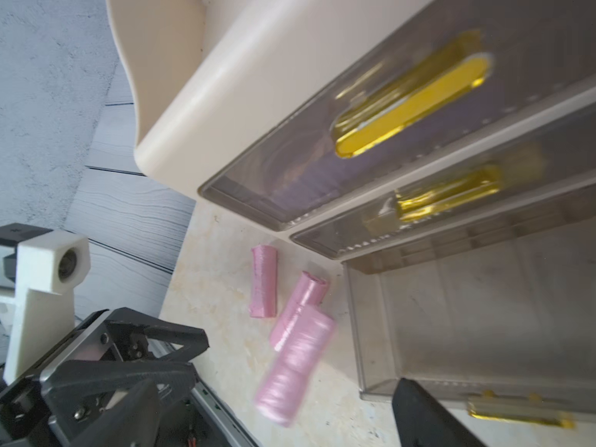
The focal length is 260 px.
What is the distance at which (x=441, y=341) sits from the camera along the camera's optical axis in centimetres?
23.7

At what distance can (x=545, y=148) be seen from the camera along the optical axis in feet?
0.426

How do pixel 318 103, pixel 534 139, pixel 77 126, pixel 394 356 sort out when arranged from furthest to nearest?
pixel 77 126 → pixel 394 356 → pixel 534 139 → pixel 318 103

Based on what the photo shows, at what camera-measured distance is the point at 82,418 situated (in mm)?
140

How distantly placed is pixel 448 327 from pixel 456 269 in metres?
0.049

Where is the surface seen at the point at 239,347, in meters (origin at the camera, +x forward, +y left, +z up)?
(0.386, 0.091, -0.179)

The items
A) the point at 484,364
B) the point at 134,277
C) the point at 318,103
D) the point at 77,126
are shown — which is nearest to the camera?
the point at 318,103

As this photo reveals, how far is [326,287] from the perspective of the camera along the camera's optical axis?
1.017 feet

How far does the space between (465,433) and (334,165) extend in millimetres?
99

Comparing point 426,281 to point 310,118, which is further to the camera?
point 426,281

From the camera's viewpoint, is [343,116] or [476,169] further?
[476,169]

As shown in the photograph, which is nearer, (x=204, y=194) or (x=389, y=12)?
(x=389, y=12)

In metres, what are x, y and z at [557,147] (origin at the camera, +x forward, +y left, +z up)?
(0.130, -0.118, 0.032)

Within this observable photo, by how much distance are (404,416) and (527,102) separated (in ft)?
0.381

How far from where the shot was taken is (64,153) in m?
0.472

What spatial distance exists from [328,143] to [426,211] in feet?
0.252

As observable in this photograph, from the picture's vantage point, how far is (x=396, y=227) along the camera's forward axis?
187 mm

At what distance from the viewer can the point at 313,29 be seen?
7.5 centimetres

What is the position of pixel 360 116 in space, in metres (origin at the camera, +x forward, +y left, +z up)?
(0.102, -0.023, 0.037)

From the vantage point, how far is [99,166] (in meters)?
0.528

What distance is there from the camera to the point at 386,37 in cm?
8.0

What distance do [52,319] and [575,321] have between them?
0.359m

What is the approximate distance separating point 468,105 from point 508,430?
0.735 feet
